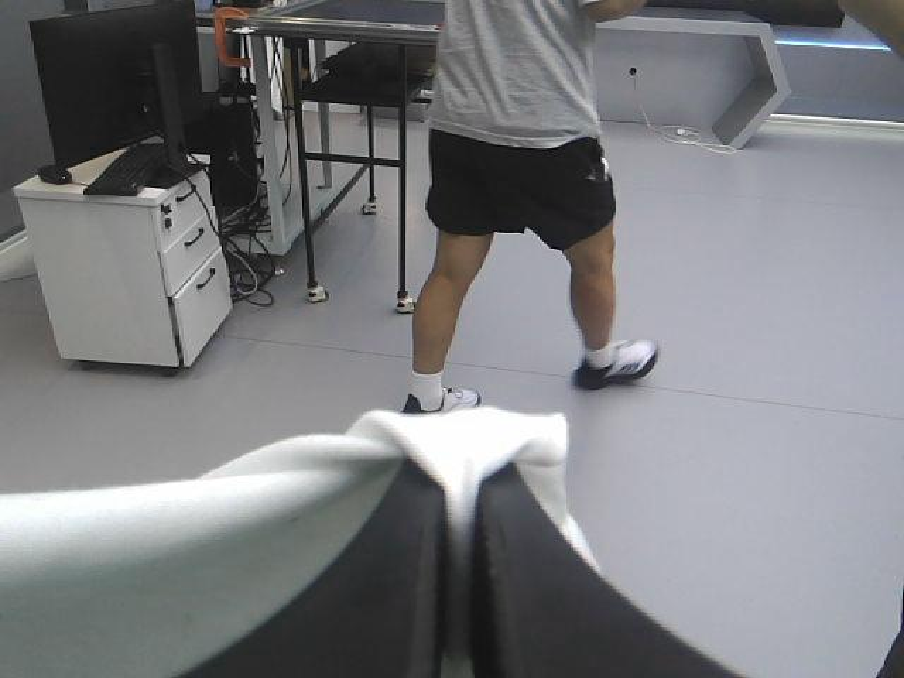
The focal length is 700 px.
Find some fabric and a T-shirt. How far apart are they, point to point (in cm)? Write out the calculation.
Fabric: pixel (490, 189), depth ≈ 155.2 cm
T-shirt: pixel (516, 84), depth ≈ 142.0 cm
Difference across the image ≈ 19.7 cm
Depth difference = 155.2 − 142.0 = 13.2 cm
Distance = √(difference across the image² + depth difference²) = √(19.7² + 13.2²) = 23.7 cm
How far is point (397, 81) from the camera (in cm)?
228.5
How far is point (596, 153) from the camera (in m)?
1.493
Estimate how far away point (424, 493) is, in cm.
9.7
